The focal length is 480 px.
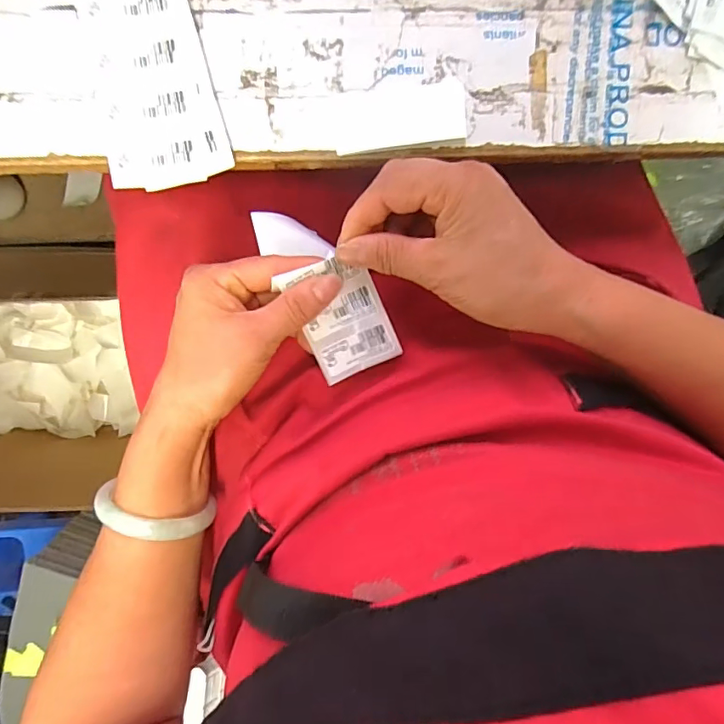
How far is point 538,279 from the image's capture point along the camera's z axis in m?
0.23

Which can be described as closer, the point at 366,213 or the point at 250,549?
the point at 366,213

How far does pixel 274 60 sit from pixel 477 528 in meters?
0.28

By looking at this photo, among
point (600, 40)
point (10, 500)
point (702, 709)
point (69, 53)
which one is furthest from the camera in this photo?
point (10, 500)

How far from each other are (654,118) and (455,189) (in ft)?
0.55

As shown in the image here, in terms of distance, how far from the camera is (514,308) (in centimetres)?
24.1

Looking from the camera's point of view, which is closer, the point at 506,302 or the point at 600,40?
the point at 506,302

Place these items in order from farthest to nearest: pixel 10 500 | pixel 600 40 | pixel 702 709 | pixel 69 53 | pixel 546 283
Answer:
pixel 10 500, pixel 600 40, pixel 69 53, pixel 546 283, pixel 702 709

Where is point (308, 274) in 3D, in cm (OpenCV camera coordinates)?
(-3.1, -5.1, 28.0)

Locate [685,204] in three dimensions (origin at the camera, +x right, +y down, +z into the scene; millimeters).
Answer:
(489, -239, 729)

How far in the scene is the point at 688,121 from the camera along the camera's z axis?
30.3 centimetres

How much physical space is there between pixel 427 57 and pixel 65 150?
21.5 centimetres

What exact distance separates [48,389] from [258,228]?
85.7 centimetres

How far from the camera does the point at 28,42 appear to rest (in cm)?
26.0

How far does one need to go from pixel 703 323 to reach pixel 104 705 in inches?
14.92

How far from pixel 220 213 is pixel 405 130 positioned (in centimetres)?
14.1

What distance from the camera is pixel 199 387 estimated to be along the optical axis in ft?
0.85

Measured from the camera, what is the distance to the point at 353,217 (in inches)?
10.46

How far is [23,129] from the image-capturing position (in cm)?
26.8

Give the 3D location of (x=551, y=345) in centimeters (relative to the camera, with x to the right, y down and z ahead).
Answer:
(11.5, -1.0, 29.3)

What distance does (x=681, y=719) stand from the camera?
12.9 cm

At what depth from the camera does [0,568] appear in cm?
96.7

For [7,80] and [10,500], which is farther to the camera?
[10,500]
